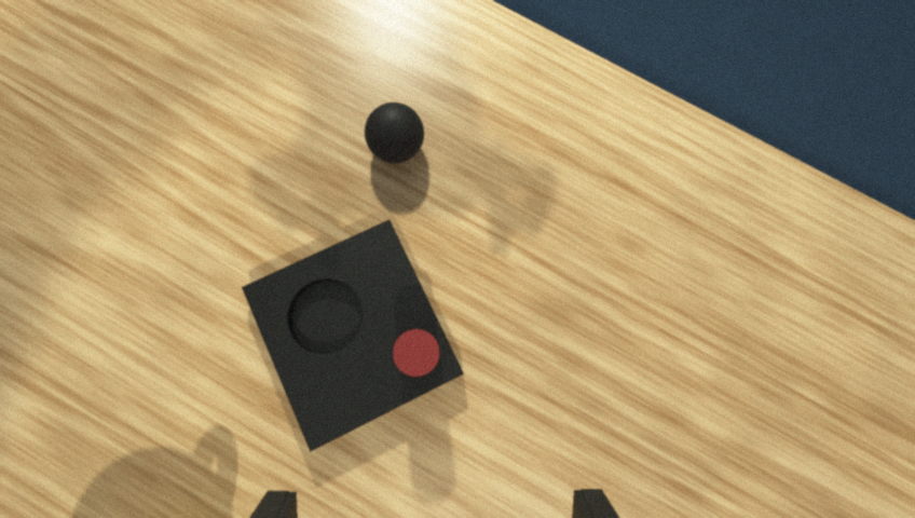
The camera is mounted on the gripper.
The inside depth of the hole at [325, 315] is 8 millimeters.
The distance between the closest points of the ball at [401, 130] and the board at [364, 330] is 32 millimeters.
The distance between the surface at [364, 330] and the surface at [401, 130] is 105 millimeters.
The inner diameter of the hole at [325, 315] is 39 millimeters.
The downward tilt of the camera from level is 79°.
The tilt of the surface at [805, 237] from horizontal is 0°.
